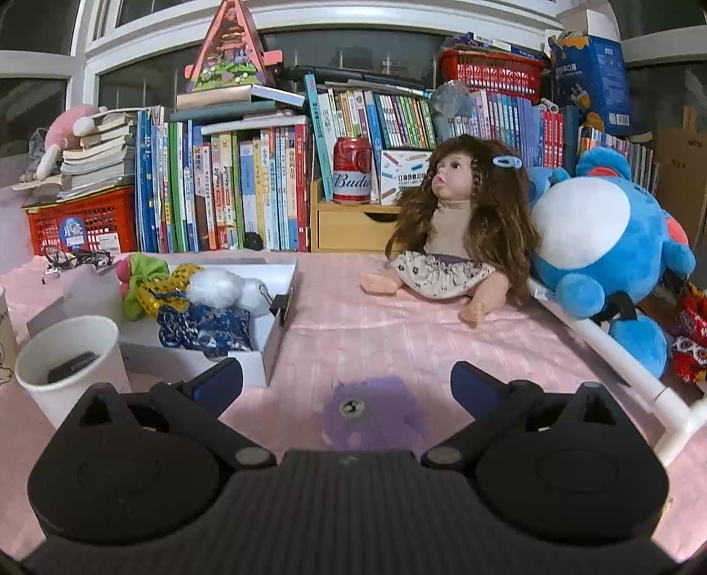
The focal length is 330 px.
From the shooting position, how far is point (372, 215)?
558mm

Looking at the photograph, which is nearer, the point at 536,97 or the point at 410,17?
the point at 536,97

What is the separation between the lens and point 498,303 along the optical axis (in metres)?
0.340

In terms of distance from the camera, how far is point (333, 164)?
1.760 feet

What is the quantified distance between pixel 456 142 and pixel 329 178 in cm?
25.3

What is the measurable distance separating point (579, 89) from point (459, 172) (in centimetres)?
40.5

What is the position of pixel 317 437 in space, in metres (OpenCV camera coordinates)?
(-0.022, 0.105, 0.205)

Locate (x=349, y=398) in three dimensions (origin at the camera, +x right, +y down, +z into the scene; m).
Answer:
(-0.001, 0.073, 0.200)

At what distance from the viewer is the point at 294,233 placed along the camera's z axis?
2.001 feet

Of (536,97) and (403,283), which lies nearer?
(403,283)

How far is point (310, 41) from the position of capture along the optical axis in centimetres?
63.4

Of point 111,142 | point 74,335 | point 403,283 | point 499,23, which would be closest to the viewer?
point 74,335

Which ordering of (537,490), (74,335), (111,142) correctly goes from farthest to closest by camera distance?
(111,142) → (74,335) → (537,490)

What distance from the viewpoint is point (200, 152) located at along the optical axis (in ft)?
1.774

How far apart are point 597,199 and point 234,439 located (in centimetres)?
37.5

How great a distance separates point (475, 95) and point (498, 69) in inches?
3.42

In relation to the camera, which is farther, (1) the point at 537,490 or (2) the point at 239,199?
(2) the point at 239,199

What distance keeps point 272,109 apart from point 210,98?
0.450 ft

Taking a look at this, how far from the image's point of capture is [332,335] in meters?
0.329

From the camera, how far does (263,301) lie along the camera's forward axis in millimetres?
324

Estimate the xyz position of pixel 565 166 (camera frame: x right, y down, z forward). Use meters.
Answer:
(0.427, -0.229, 0.522)

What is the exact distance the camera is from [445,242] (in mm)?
409

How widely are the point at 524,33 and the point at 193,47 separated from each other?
2.750ft
